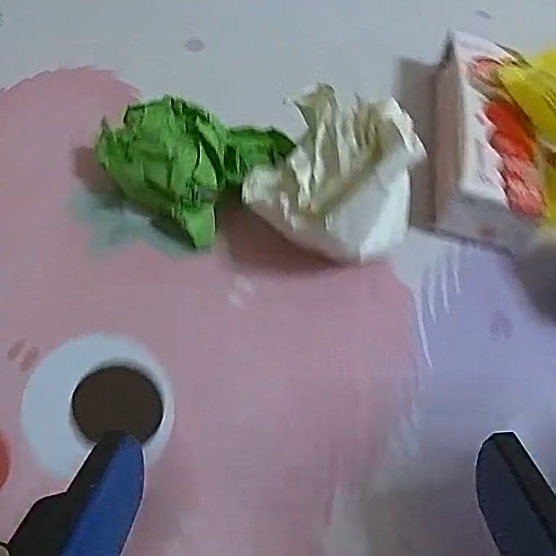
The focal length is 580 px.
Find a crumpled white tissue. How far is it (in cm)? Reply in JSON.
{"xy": [341, 181], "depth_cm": 23.8}
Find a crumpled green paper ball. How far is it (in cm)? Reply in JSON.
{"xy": [181, 158], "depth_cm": 25.7}
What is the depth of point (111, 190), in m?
0.282
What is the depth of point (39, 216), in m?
0.270
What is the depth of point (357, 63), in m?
0.348
